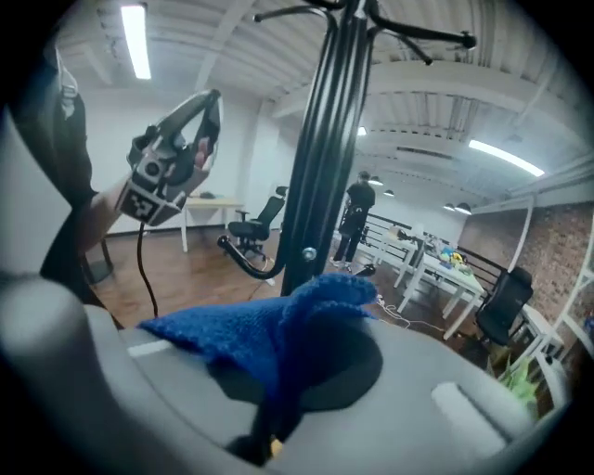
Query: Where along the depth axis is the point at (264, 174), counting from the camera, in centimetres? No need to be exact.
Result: Looks like 320 centimetres.
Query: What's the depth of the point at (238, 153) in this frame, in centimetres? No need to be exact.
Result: The camera is 267 centimetres from the point at (238, 153).
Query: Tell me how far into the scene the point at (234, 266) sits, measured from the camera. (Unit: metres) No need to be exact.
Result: Looks like 1.81 metres.
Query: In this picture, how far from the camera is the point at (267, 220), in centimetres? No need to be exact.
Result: It's about 214 centimetres away.
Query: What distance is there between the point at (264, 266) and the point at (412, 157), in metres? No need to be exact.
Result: Somewhere around 4.38 metres.
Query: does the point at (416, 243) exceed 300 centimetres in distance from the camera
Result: No
